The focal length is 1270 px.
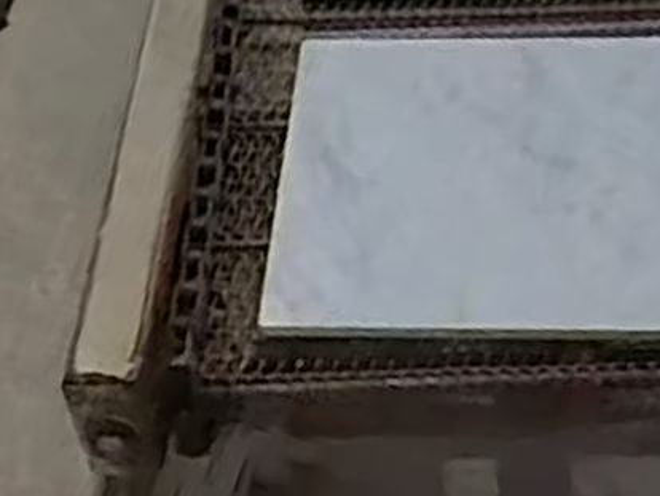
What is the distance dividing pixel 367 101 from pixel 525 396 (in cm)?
27.0

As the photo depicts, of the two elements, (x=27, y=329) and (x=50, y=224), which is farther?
(x=50, y=224)

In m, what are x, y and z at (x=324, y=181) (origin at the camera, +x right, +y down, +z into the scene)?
(-0.004, -0.047, 0.899)

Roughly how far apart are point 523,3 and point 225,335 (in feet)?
1.307

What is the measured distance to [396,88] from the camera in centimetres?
96.9

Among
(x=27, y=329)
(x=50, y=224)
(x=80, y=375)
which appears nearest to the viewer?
(x=80, y=375)

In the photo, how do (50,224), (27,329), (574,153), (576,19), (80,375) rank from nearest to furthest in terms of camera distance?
(80,375) → (574,153) → (576,19) → (27,329) → (50,224)

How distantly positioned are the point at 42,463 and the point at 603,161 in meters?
0.989

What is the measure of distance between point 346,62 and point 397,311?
0.256 m

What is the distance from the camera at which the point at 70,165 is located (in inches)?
80.66

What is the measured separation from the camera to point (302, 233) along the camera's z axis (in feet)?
2.816

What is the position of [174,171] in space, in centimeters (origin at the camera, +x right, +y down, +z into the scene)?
(-11.2, -5.5, 92.6)

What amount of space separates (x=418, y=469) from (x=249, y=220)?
68.6 centimetres

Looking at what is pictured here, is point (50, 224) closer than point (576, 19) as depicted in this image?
No

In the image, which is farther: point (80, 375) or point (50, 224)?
point (50, 224)

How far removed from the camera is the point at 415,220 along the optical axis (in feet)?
2.843

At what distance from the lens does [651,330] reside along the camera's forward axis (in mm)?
789

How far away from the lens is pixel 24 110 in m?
2.128

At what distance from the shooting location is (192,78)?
3.303 feet

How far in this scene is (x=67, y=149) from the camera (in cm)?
211.0

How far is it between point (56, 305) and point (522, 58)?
3.357ft

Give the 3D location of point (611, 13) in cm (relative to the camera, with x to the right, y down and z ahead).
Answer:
(22.9, -19.1, 103.8)

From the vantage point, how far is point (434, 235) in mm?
854
